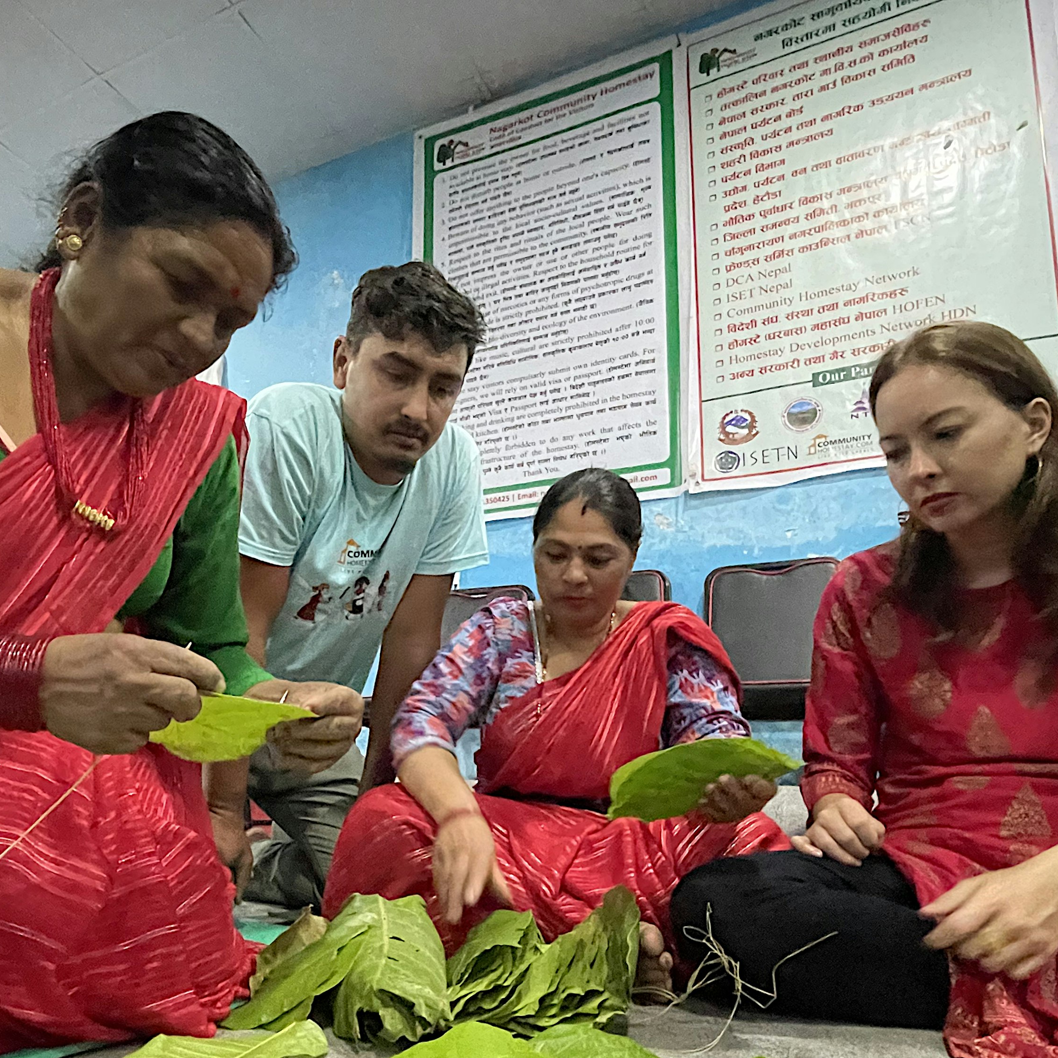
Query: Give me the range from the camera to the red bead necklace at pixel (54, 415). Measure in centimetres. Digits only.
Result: 94.5
